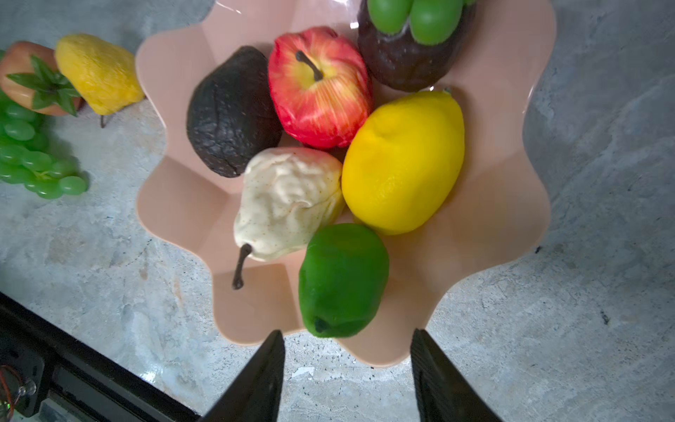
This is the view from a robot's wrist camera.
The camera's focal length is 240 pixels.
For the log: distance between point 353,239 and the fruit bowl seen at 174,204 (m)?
0.132
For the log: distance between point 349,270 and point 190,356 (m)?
0.218
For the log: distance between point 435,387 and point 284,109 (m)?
0.134
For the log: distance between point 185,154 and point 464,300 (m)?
0.232
